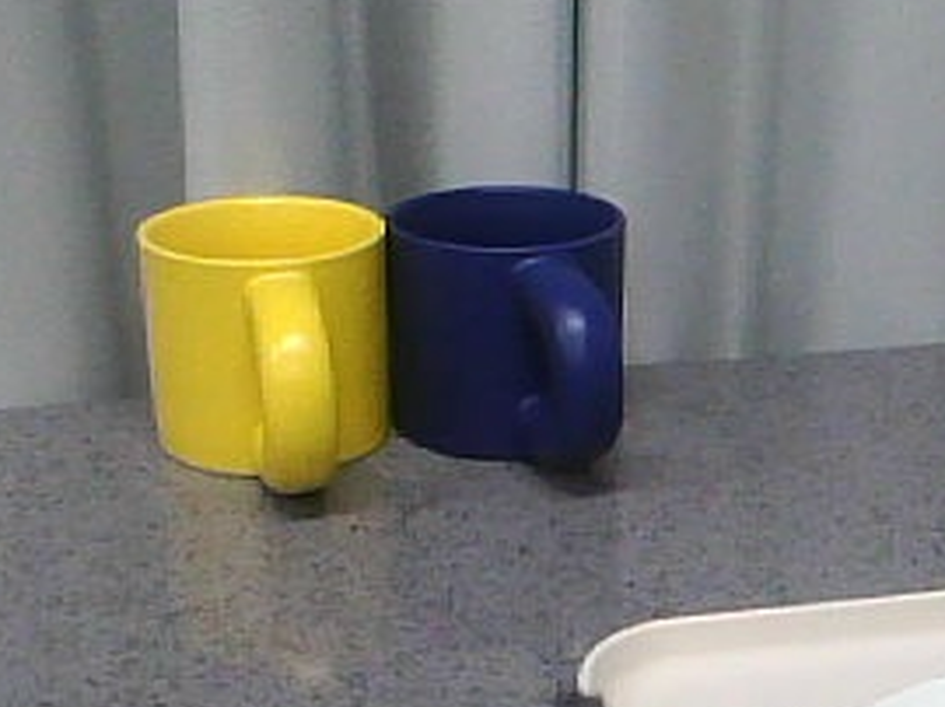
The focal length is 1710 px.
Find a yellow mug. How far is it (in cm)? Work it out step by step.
Location: (264, 285)
Edge pixels: (148, 348), (386, 341)
Apparent size = sqrt((386 - 148)**2 + (348 - 341)**2) = 238 px
Actual size ~ 8.5 cm
Depth = focal length * actual size / apparent size = 1710 * 8.5 / 238 = 61.1 cm
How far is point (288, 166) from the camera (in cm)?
66.1
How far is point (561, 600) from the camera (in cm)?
52.8
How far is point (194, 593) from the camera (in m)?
0.53
